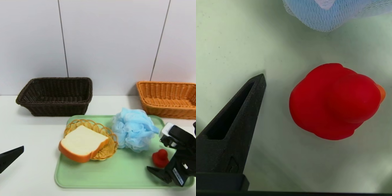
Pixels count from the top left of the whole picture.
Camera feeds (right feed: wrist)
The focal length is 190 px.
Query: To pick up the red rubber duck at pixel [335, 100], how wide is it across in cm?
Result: 4.5 cm
